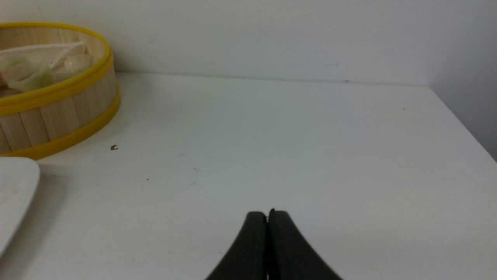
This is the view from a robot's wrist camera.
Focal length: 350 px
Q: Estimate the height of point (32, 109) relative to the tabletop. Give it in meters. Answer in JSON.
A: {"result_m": 0.057}
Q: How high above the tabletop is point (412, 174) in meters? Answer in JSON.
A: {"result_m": 0.000}
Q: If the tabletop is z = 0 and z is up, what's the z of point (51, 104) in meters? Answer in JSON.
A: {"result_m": 0.057}
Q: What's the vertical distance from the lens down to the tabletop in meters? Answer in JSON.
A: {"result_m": 0.238}
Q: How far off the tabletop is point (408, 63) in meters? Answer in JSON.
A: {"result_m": 0.036}
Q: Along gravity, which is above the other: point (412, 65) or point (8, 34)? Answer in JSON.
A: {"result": "point (8, 34)"}
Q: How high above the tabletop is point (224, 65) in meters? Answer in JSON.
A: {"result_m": 0.020}
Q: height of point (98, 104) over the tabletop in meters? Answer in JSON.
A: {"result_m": 0.030}
